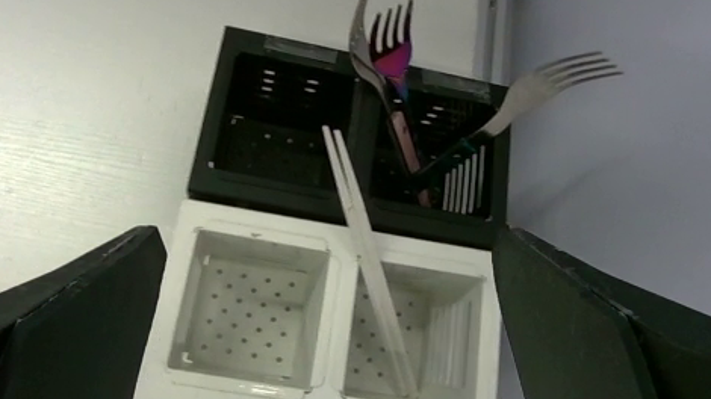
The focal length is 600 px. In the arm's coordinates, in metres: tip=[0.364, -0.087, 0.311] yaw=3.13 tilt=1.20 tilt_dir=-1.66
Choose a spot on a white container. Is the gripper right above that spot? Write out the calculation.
White container: pixel (260, 361)
Spot straight below the gripper: (249, 318)
Error right in the image ≈ 0.008 m
Error up in the image ≈ -0.029 m
Image right, in the arm's axes = (cos(yaw), sin(yaw)) = (cos(3.13), sin(3.13)) = (-1.000, 0.012)
Image up, in the arm's axes = (-sin(yaw), cos(yaw)) = (-0.012, -1.000)
Move = error right · image right + error up · image up = 0.008 · (-1.000, 0.012) + (-0.029) · (-0.012, -1.000) = (-0.008, 0.029) m
Goal = tip + move = (0.364, -0.087) + (-0.008, 0.029) = (0.356, -0.058) m
Distance to move = √((-0.008)² + 0.029²) = 0.030 m
Lined up (within 0.02 m)? 0.030 ≥ 0.02, so no
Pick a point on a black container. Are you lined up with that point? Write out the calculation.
Black container: pixel (277, 86)
Spot straight below the gripper: (249, 318)
Error right in the image ≈ 0.007 m
Error up in the image ≈ 0.144 m
Image right, in the arm's axes = (cos(yaw), sin(yaw)) = (cos(3.13), sin(3.13)) = (-1.000, 0.012)
Image up, in the arm's axes = (-sin(yaw), cos(yaw)) = (-0.012, -1.000)
Move = error right · image right + error up · image up = 0.007 · (-1.000, 0.012) + 0.144 · (-0.012, -1.000) = (-0.009, -0.144) m
Goal = tip + move = (0.364, -0.087) + (-0.009, -0.144) = (0.355, -0.231) m
Distance to move = √((-0.009)² + (-0.144)²) = 0.144 m
Lined up (within 0.02 m)? 0.144 ≥ 0.02, so no
